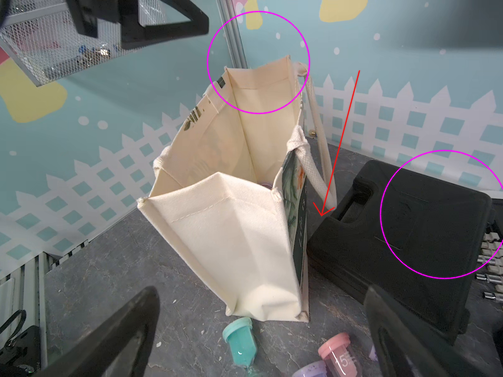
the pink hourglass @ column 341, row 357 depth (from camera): 25 centimeters
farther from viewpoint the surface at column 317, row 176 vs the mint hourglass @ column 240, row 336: the mint hourglass @ column 240, row 336
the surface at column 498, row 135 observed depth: 34 centimeters
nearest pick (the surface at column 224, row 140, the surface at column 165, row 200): the surface at column 165, row 200
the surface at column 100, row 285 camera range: 46 centimeters
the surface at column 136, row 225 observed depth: 56 centimeters
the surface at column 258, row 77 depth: 35 centimeters
